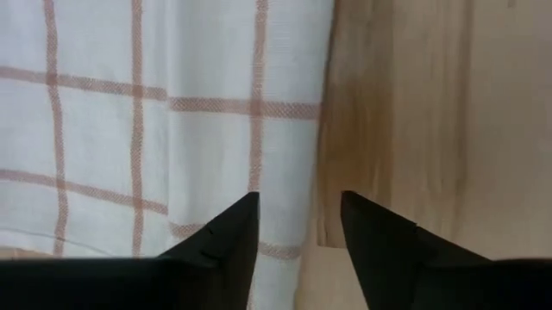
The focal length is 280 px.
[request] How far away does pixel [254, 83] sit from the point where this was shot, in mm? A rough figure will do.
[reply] That's 128mm.
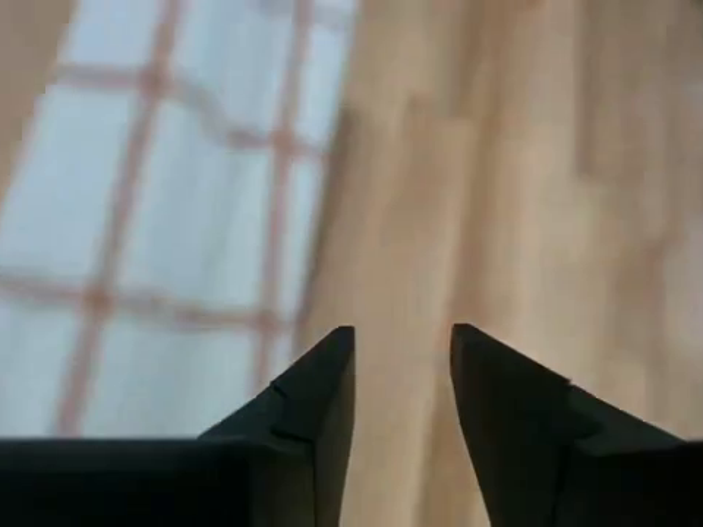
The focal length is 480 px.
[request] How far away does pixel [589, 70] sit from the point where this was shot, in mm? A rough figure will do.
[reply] That's 354mm.
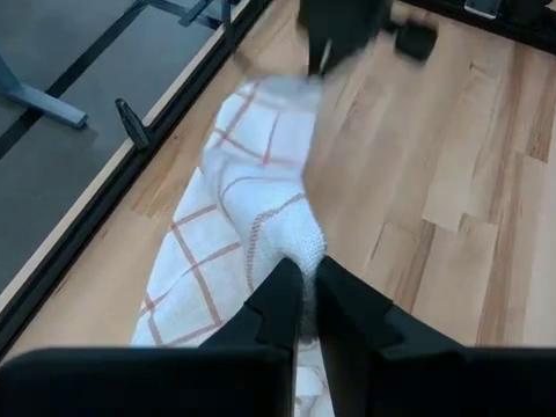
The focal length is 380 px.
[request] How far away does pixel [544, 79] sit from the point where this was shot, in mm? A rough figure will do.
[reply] That's 577mm.
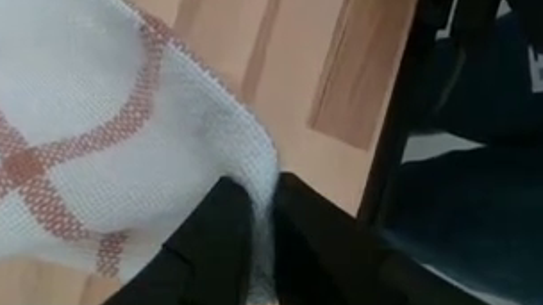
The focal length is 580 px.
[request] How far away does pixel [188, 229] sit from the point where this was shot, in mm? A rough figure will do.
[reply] That's 81mm.
